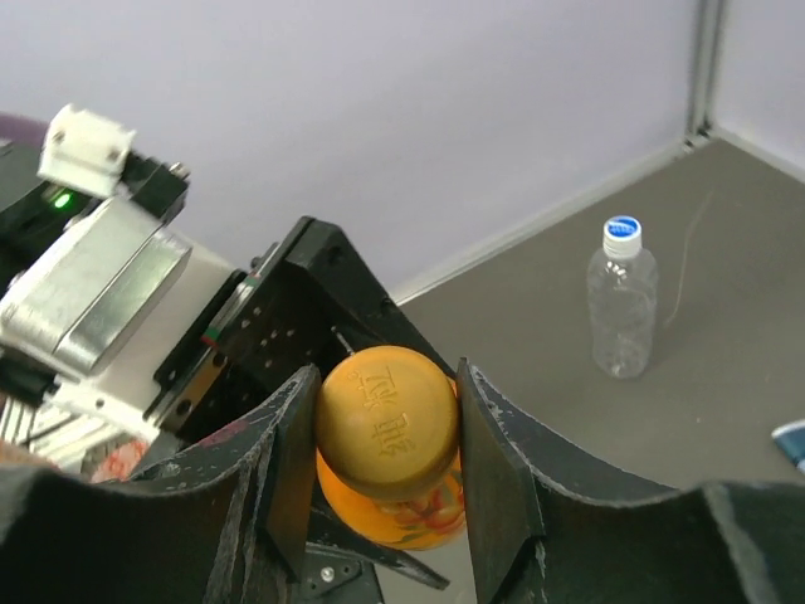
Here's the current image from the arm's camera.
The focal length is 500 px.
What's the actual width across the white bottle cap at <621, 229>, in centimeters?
about 2.9 cm

